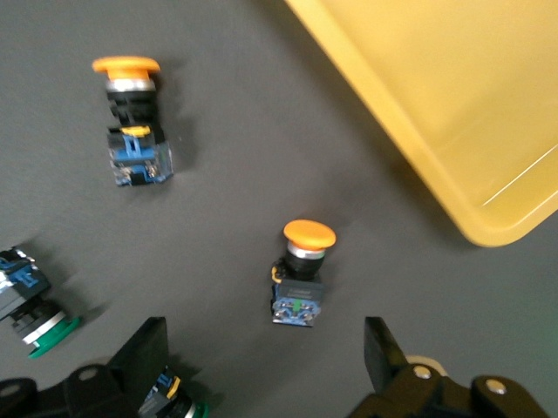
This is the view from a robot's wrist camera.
Please say whether the yellow tray at (456,77) appears left or right of the orange cap at (310,235) in the photo.
Answer:
right
with the yellow tray at (456,77) as reference, is the orange cap at (310,235) up or down in the image
Answer:
down
